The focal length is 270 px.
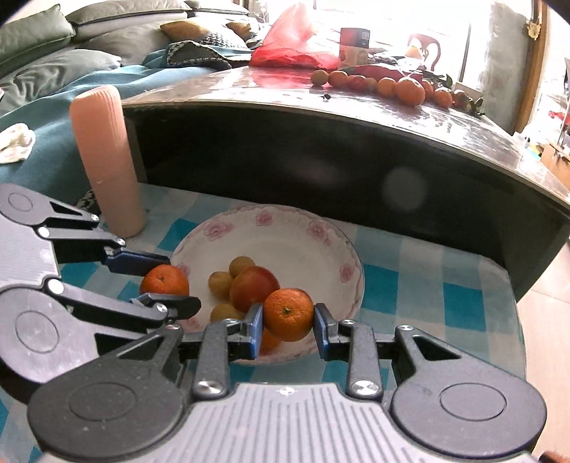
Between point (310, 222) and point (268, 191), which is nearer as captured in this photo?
point (310, 222)

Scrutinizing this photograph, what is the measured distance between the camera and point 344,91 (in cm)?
32.5

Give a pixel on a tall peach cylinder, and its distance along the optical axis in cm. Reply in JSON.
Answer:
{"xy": [107, 160], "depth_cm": 22.1}

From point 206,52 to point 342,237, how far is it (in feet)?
2.12

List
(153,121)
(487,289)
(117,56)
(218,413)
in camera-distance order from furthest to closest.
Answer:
(117,56) → (153,121) → (487,289) → (218,413)

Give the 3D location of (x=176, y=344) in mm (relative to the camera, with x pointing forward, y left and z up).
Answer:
(80, 37, -33)

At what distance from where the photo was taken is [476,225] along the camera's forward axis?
0.829 ft

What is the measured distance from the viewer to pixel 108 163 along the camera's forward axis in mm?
223

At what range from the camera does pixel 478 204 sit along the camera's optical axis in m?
0.23

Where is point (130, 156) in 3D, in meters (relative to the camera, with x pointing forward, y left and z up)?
(0.249, 0.175, 0.103)

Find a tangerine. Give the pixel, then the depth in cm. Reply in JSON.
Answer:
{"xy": [165, 280], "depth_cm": 16.3}

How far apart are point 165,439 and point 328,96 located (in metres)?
0.31

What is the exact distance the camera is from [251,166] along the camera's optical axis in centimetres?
30.2

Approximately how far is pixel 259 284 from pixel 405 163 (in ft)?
0.59

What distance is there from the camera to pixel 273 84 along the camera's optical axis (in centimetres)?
33.3

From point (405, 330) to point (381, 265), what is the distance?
20.4cm

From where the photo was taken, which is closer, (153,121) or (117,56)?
(153,121)

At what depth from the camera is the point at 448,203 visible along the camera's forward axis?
0.25 meters

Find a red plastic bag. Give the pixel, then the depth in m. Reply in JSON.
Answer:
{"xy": [296, 39], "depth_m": 0.514}

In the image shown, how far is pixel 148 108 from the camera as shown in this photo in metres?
0.27
